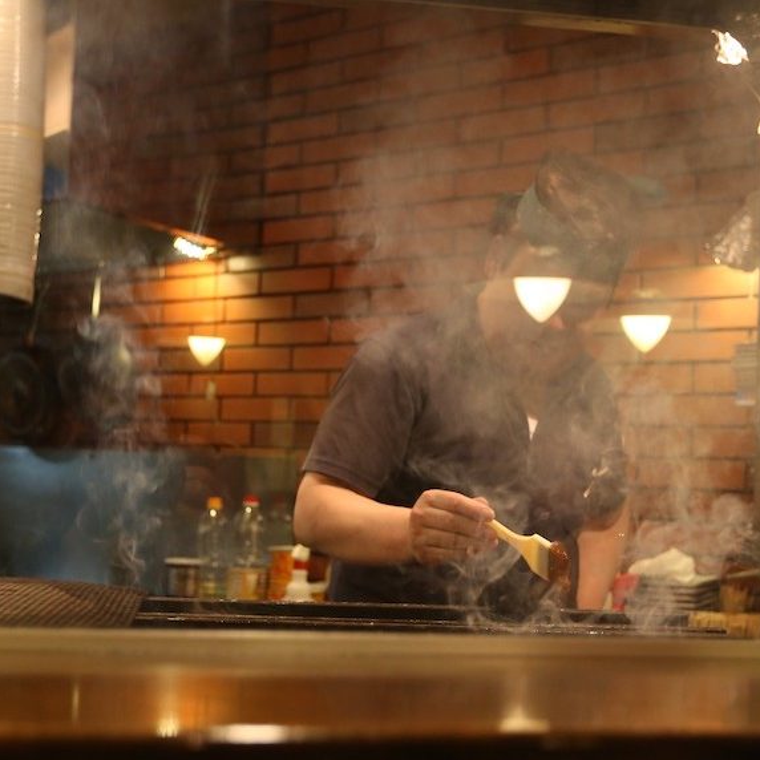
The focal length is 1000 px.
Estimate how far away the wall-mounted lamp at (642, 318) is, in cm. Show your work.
Endpoints: (660, 296), (628, 342)
Actual size ≈ 16.7 cm
Size in the image = sqrt((660 - 628)^2 + (342 - 296)^2) = 56 px
Depth = focal length * actual size / size in the image = 1000 * 16.7 / 56 = 298.2 cm
